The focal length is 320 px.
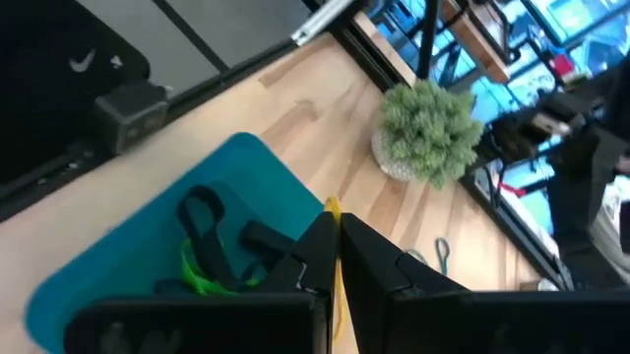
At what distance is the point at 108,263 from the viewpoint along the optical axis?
0.728 ft

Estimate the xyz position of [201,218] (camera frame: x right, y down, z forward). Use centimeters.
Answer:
(-9.5, 3.7, 27.2)

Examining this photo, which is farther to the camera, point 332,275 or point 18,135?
point 18,135

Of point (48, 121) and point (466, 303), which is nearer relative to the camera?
point (466, 303)

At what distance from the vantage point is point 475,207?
0.623m

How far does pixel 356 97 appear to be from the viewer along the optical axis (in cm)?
53.2

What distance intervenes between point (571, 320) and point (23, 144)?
0.994 ft

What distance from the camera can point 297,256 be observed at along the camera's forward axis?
7.4 centimetres

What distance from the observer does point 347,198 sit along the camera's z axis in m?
0.410

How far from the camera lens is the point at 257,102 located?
0.385 m

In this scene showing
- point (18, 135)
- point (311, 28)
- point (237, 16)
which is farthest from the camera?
point (237, 16)

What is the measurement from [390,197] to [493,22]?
153.3 cm

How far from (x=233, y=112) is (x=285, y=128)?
6.9 cm

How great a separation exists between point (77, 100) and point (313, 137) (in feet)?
0.825

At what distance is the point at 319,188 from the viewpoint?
38.7 cm

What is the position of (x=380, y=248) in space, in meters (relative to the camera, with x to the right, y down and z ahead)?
(0.016, 0.017, 0.077)

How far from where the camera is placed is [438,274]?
64 millimetres
